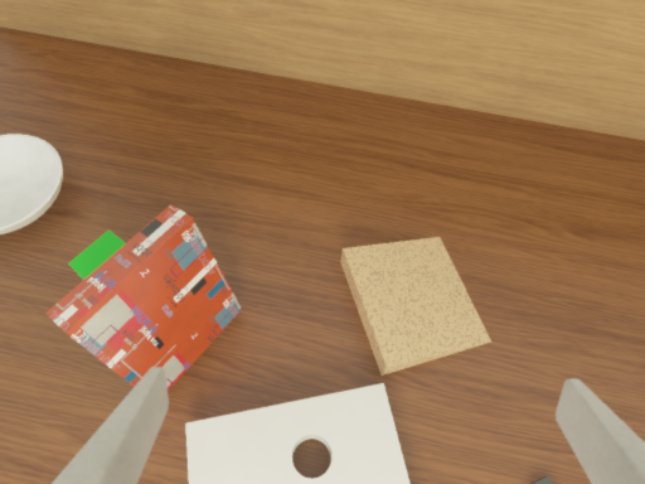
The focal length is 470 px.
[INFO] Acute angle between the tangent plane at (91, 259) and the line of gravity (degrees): 90
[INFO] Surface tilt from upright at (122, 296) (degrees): 12
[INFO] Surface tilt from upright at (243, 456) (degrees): 90
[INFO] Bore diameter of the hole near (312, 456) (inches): 1.3
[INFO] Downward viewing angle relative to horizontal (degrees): 60
